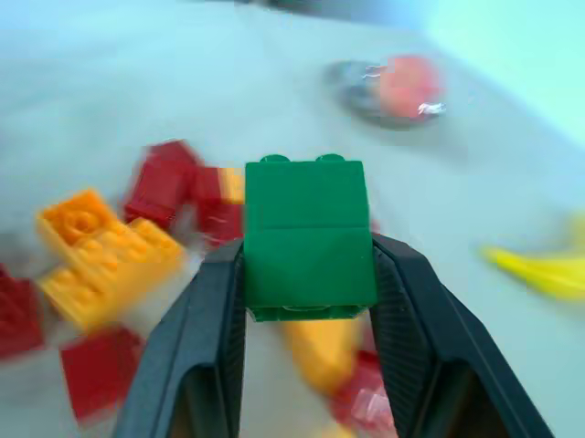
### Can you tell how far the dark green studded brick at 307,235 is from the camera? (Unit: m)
Looks like 0.089 metres.

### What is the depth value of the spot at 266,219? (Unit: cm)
9.1 centimetres, roughly.

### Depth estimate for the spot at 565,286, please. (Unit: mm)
Its depth is about 259 millimetres.

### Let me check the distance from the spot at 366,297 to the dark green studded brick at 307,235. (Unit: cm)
That's roughly 2.0 centimetres.

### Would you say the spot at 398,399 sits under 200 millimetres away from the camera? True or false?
true

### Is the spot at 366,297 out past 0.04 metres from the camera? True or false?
true

